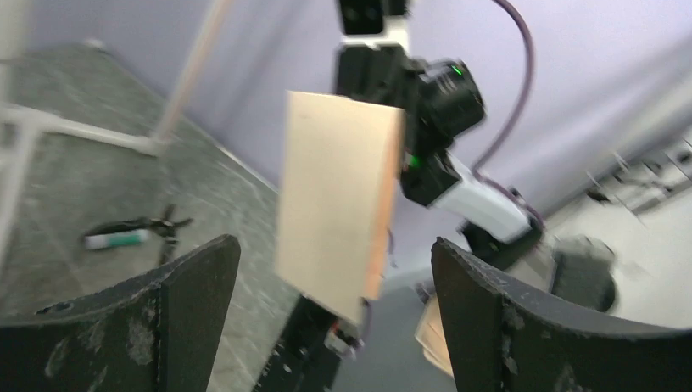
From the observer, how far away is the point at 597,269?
2.700ft

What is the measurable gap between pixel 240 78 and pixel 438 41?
1.426ft

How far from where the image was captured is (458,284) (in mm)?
112

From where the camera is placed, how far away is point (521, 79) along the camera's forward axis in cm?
72.1

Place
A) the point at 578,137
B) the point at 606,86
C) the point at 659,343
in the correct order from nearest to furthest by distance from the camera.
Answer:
the point at 659,343 → the point at 606,86 → the point at 578,137

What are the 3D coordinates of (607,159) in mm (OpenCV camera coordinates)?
(504, -69, 695)

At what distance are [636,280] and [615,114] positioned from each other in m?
0.62

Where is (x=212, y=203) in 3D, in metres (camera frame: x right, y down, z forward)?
(-0.272, 0.015, 0.747)

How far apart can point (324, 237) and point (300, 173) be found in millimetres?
35

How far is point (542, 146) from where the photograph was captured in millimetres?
781

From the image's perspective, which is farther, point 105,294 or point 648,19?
point 648,19

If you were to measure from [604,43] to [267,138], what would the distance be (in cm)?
71.4

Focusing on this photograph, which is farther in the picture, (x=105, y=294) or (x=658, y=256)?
(x=658, y=256)

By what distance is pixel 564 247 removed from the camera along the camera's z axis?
0.72m

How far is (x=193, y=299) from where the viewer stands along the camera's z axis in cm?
10.6

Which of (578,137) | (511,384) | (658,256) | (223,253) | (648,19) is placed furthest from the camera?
(658,256)

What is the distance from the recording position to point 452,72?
0.36m

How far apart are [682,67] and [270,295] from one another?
0.88 metres

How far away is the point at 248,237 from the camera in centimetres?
74.8

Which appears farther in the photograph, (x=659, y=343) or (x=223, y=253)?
(x=223, y=253)

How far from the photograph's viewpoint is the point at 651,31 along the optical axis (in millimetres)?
648

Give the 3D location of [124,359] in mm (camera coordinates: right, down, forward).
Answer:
(-45, 33, 74)

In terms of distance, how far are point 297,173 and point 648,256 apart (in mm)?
1211
